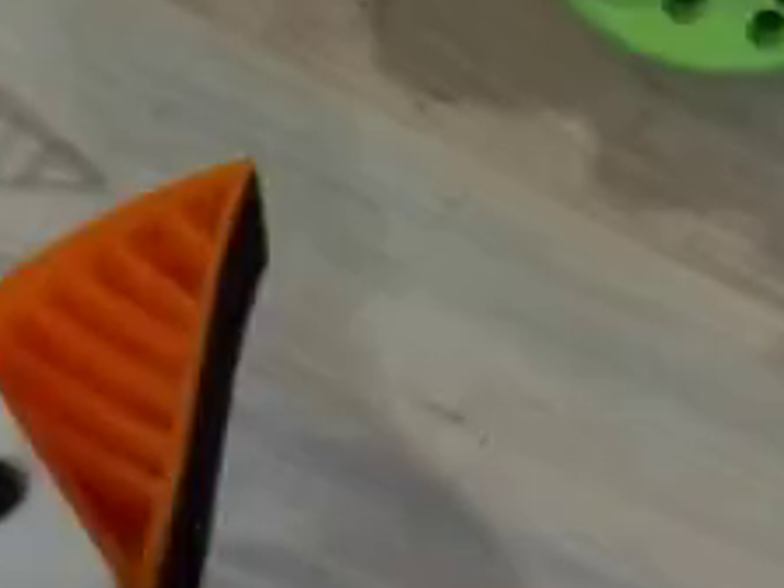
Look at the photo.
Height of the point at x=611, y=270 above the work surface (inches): 0.0
